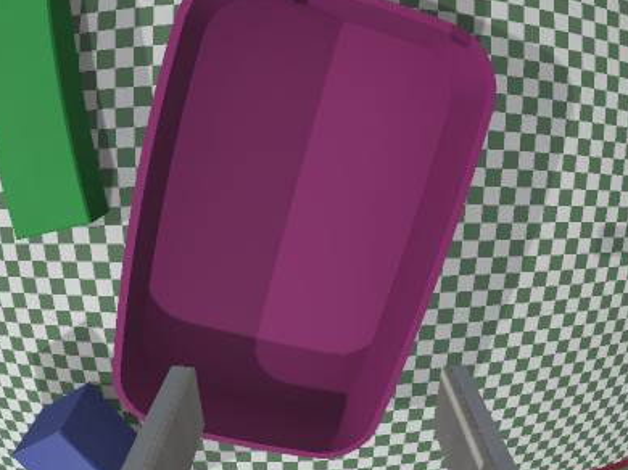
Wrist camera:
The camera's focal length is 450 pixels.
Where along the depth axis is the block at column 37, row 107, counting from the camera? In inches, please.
6.9in
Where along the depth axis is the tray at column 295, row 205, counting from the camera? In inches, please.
8.6in
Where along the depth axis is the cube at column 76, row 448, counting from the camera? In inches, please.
7.8in
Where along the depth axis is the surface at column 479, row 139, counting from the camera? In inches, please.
6.8in
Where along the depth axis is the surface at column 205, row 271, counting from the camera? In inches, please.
8.9in
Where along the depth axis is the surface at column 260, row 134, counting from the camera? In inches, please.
8.2in
